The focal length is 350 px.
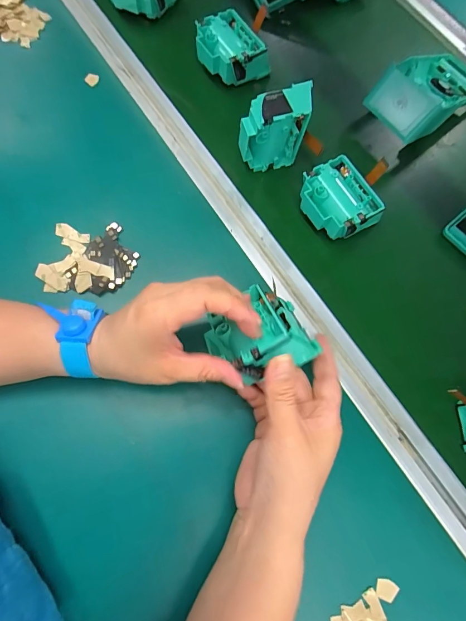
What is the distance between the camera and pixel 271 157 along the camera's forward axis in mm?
392

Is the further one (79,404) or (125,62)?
(125,62)

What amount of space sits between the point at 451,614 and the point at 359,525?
89 mm

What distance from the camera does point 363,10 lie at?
0.502 metres

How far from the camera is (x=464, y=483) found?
0.316m

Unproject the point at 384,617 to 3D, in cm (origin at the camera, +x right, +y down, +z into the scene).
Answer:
(11.8, 23.9, 27.4)

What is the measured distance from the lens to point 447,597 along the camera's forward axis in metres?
0.282

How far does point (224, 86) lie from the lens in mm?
441

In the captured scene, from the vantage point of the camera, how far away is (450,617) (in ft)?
0.914

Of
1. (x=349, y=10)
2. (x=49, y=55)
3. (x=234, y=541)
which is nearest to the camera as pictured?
(x=234, y=541)

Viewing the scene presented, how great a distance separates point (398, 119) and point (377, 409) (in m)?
0.334

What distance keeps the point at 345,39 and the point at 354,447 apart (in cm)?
52.6

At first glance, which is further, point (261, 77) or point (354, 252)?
point (261, 77)

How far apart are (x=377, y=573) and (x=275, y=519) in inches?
5.30

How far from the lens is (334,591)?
0.279m

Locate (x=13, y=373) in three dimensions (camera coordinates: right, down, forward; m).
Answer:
(-0.174, 0.050, 0.279)

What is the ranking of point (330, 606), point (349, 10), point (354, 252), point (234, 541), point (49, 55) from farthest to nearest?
point (349, 10)
point (49, 55)
point (354, 252)
point (330, 606)
point (234, 541)

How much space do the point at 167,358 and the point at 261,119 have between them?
247 mm

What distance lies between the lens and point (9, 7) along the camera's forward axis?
17.41 inches

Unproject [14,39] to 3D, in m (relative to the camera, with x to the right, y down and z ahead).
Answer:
(-0.272, -0.337, 0.438)

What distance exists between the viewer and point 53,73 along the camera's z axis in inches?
16.91

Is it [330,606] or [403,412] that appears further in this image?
[403,412]

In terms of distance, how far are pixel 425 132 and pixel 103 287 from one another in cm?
40.6
